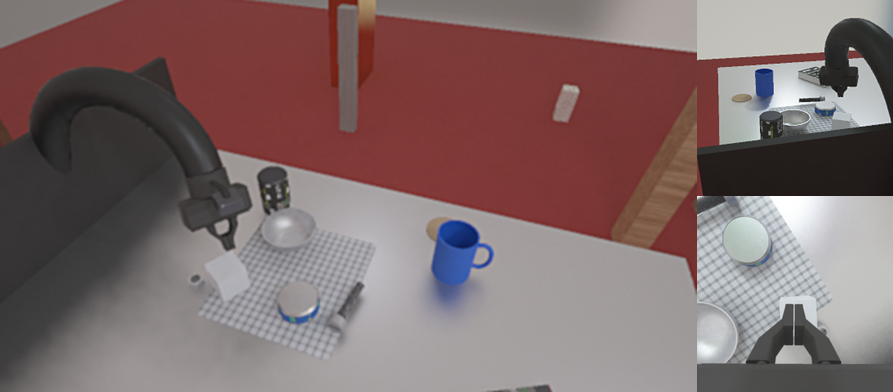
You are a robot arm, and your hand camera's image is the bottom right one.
distance from the spot at pixel (842, 289) to the can seen at (747, 241) is roughly 8 inches
The nut seen at (822, 326) has a depth from the camera of 10 inches.
The range from the camera to the bolt seen at (714, 201) is 8 inches.
The range from the camera to the bowl seen at (715, 333) is 10 inches.
The distance between the camera and the can seen at (747, 241) comes out to 8 inches.
